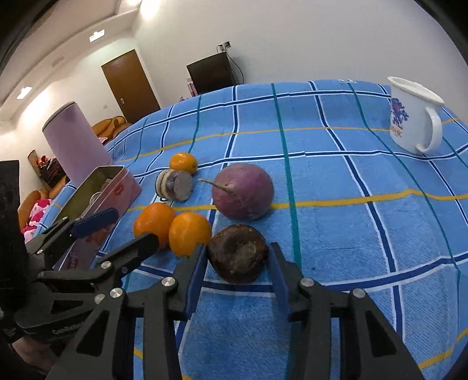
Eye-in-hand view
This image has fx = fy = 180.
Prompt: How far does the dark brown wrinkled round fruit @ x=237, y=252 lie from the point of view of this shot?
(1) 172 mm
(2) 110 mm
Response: 2

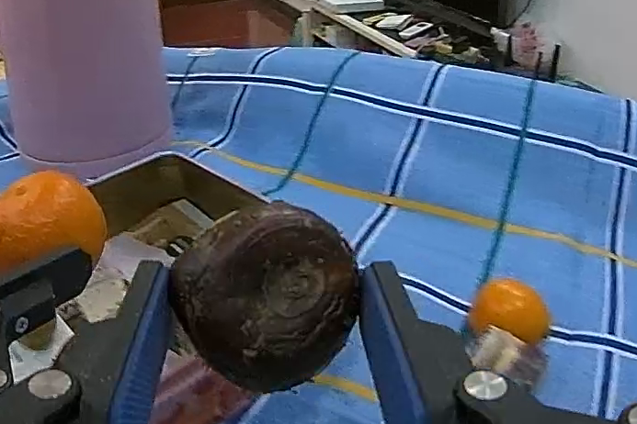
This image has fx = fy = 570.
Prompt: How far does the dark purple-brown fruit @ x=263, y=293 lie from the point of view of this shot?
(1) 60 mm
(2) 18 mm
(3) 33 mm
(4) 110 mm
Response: 4

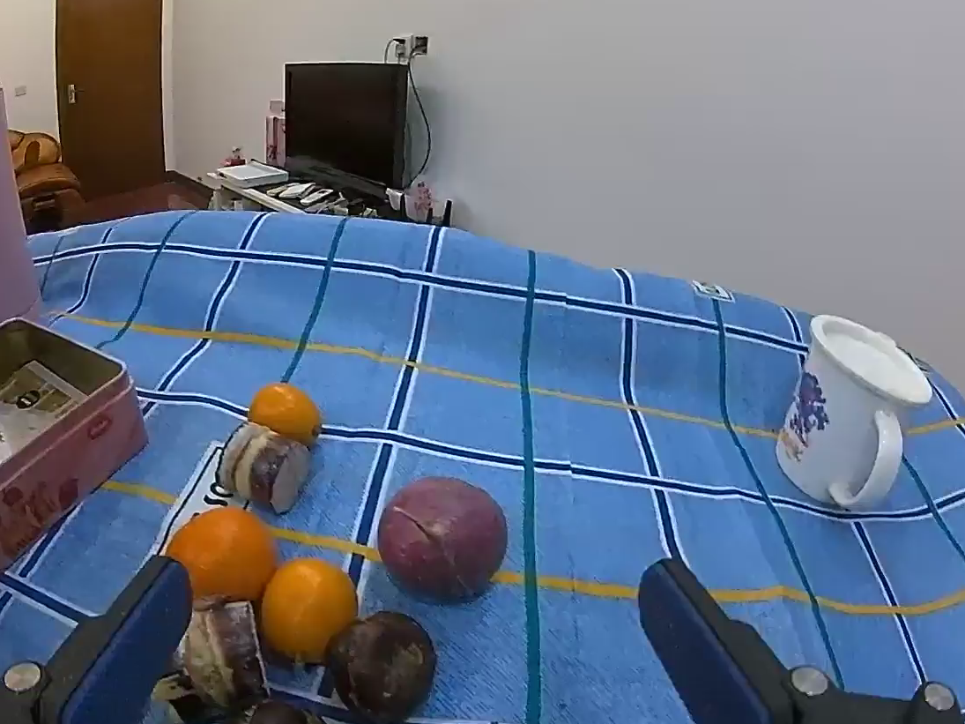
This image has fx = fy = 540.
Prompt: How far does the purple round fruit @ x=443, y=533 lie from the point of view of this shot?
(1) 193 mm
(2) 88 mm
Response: 1

